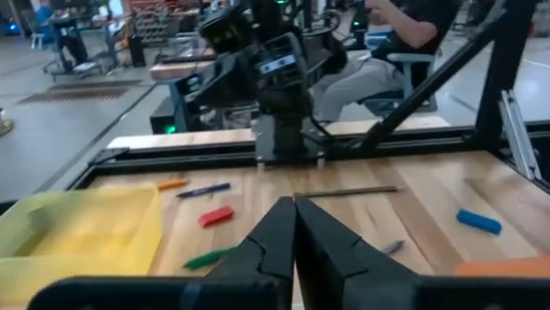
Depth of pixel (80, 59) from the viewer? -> 492.3 cm
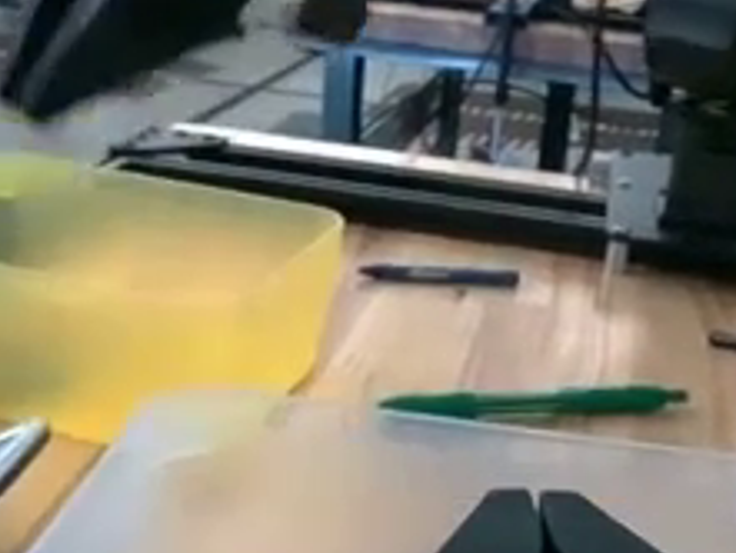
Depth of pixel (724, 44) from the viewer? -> 58.2 cm
